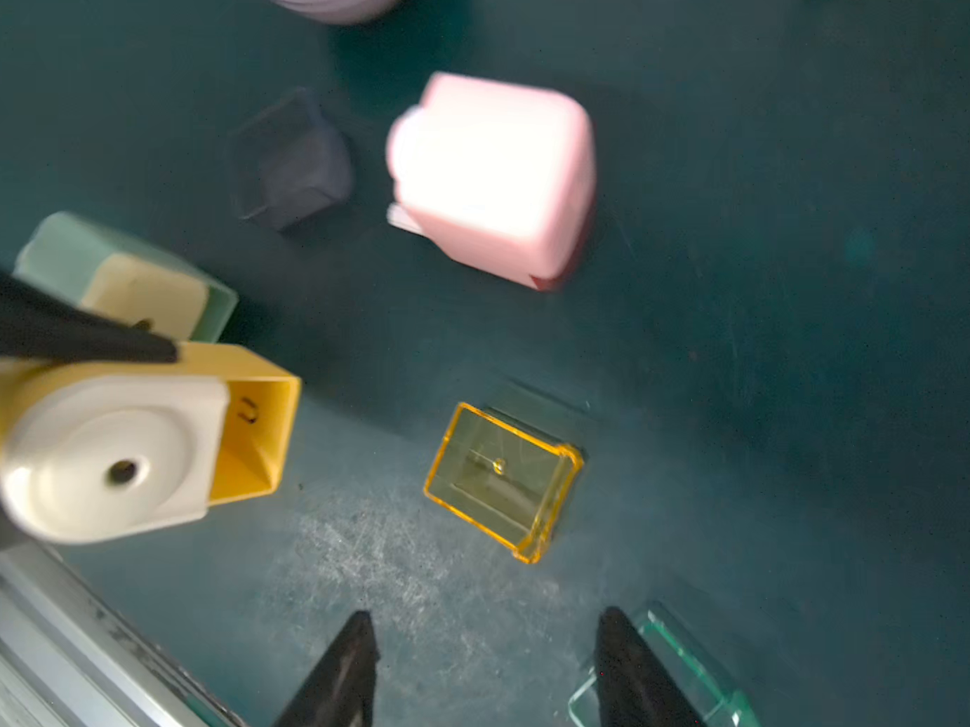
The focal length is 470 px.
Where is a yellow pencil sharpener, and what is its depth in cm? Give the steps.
Position in the image: (502, 474)
Opposite edges: (436, 456), (560, 509)
Span in the image = sqrt((560 - 436)^2 + (509 - 456)^2) = 135 px
Actual span: about 6.8 cm
Depth = focal length * actual span / span in the image = 470 * 6.8 / 135 = 23.7 cm
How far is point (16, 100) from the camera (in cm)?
37.2
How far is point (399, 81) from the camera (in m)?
0.28
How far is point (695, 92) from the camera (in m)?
0.24
